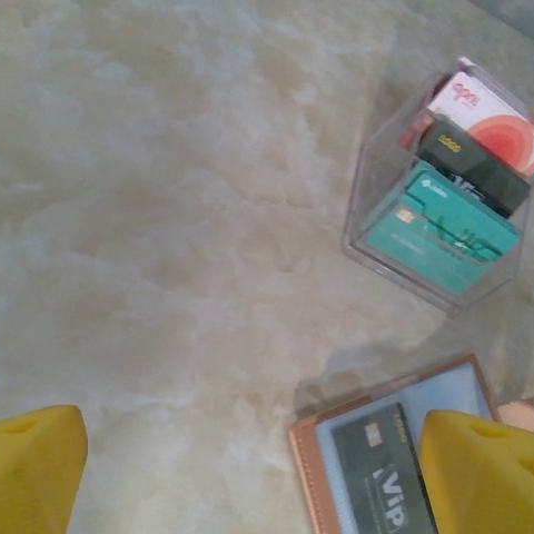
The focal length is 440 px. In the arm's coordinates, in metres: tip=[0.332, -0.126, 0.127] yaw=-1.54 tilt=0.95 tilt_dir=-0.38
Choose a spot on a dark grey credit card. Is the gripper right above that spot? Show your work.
Dark grey credit card: at (374, 444)
Where the gripper would land: (122, 437)
Error right in the picture ≈ 0.130 m
Error up in the picture ≈ -0.002 m
Picture right, in the arm's axes = (cos(yaw), sin(yaw)) = (cos(-1.54), sin(-1.54)) = (0.031, -1.000)
Picture up, in the arm's axes = (-sin(yaw), cos(yaw)) = (1.000, 0.031)
Move = error right · picture right + error up · picture up = 0.130 · (0.031, -1.000) + (-0.002) · (1.000, 0.031) = (0.002, -0.130) m
New position = tip + move = (0.332, -0.126) + (0.002, -0.130) = (0.334, -0.256) m
Distance to move = √(0.002² + (-0.130)²) = 0.130 m
Lined up (within 0.02 m)? 0.130 ≥ 0.02, so no
